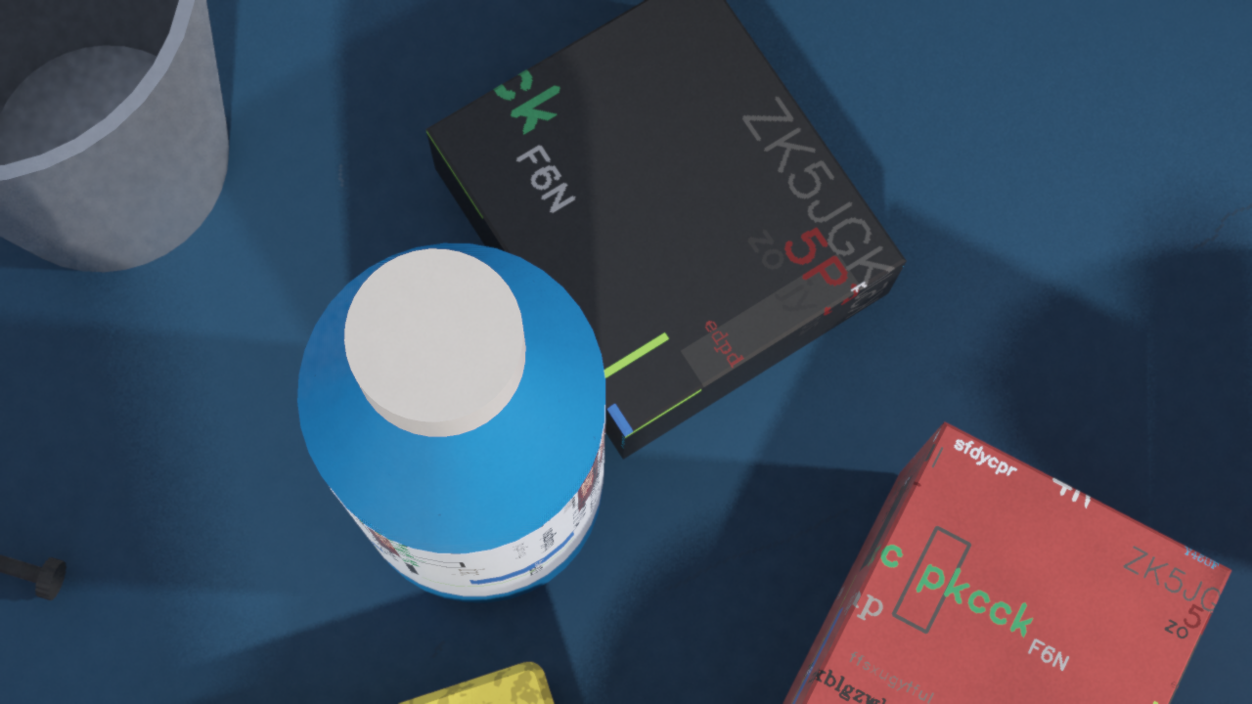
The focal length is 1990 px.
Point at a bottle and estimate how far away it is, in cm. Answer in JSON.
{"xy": [459, 418], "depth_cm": 33.1}
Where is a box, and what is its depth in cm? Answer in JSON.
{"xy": [669, 206], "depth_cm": 46.0}
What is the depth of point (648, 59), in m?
0.469
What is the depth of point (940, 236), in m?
0.492
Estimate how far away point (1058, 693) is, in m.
0.403
